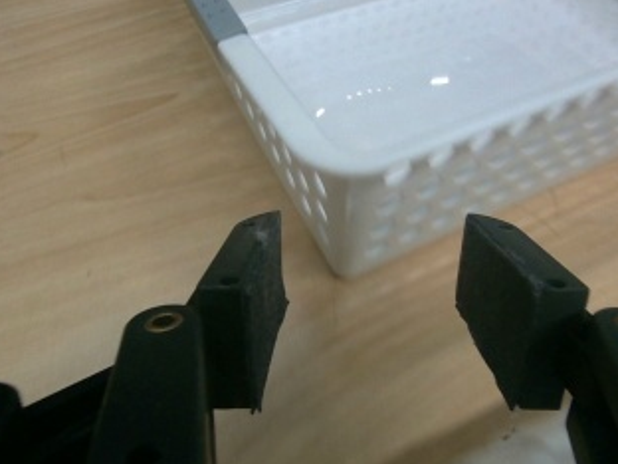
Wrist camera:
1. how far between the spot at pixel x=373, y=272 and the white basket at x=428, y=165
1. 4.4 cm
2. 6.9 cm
2. 6.9 cm
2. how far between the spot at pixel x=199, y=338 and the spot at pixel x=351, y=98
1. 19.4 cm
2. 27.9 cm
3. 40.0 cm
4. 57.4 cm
1. 19.4 cm
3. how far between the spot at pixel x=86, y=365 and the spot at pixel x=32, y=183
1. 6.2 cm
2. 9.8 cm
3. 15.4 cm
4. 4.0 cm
2. 9.8 cm
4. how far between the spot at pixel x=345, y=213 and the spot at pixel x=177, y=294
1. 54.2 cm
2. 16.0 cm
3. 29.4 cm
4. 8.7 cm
4. 8.7 cm
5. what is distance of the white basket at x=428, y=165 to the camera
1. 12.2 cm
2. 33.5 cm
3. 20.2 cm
1. 12.2 cm
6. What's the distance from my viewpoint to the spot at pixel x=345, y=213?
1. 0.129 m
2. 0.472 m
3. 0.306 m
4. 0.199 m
1. 0.129 m
